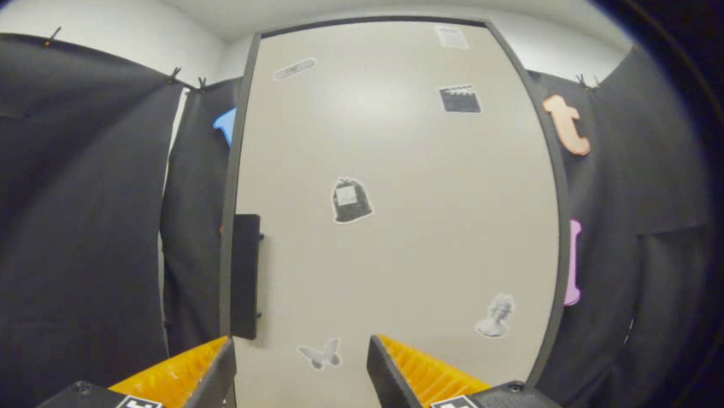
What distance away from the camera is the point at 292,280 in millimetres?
269

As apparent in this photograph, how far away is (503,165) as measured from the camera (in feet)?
0.858

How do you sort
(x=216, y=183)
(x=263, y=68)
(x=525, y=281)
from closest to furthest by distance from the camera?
(x=525, y=281), (x=263, y=68), (x=216, y=183)

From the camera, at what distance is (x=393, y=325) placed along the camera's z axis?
0.245 metres

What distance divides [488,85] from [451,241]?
0.718 feet

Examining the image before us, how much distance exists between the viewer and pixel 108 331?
1.613ft

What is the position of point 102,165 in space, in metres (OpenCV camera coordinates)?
(-0.968, -0.217, 0.684)

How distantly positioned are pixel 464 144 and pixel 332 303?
232 mm

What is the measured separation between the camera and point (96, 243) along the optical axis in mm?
582

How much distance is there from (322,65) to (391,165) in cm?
19.0

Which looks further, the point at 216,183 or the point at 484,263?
the point at 216,183

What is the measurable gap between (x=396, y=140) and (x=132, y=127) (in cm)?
111.4

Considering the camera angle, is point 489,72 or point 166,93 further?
point 166,93

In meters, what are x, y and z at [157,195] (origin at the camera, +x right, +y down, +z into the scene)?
(-0.785, -0.062, 0.848)

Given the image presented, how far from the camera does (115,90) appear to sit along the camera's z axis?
30.08 inches

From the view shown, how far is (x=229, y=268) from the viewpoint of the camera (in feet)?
0.822

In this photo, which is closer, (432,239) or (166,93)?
(432,239)

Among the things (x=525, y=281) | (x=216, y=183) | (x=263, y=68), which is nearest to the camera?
(x=525, y=281)

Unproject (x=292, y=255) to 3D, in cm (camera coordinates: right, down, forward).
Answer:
(-7.2, 6.1, 27.5)

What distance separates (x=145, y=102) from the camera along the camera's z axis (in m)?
0.866

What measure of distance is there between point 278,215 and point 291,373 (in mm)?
210

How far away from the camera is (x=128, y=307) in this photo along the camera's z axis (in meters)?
0.612
